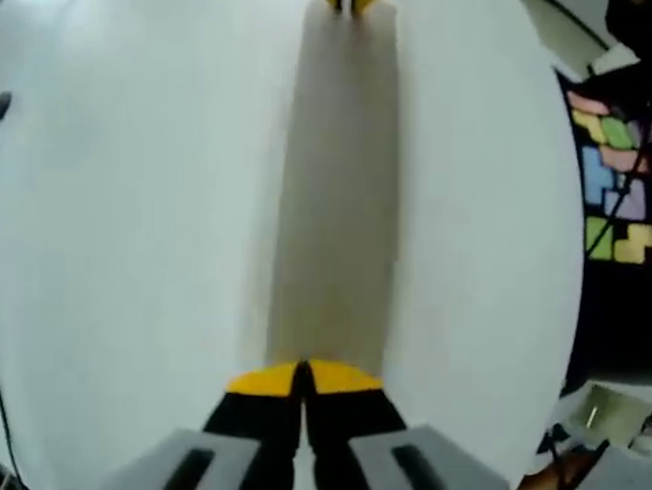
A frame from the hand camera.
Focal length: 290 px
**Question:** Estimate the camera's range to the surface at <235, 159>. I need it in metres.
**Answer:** 0.150 m

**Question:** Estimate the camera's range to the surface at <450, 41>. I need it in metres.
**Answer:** 0.167 m

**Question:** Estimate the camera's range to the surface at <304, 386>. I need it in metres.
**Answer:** 0.093 m

